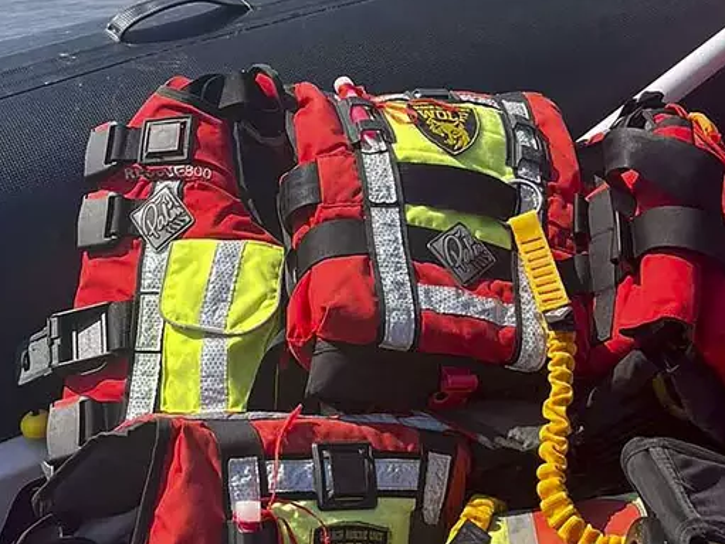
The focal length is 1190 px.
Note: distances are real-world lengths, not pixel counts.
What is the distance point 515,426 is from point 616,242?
180 millimetres

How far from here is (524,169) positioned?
42.6 inches

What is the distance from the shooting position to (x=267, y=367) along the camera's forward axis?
1026mm

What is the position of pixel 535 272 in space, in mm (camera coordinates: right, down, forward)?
(146, 0, 1007)

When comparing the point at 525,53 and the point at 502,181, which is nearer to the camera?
the point at 502,181

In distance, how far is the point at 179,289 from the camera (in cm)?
104

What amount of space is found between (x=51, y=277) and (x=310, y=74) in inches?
14.6

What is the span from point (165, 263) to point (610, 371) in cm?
40

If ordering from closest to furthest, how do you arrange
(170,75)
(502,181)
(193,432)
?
(193,432)
(502,181)
(170,75)

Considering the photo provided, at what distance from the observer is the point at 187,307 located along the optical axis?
3.37ft

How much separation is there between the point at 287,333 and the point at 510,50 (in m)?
0.58

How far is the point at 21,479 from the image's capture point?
1.10 metres

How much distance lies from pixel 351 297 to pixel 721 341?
312 mm

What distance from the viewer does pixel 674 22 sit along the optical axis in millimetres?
1517

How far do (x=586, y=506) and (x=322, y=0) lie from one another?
73 cm

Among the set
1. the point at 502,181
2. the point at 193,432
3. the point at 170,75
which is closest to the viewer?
the point at 193,432

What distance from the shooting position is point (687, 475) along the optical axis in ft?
2.83

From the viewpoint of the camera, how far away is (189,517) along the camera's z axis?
87 centimetres

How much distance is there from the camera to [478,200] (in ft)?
3.44

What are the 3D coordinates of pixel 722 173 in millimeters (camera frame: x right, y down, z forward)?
(314, -85, 1046)

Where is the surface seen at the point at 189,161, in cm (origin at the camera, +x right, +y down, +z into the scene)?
(-16, -10, 110)

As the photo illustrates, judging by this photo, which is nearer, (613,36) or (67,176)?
(67,176)
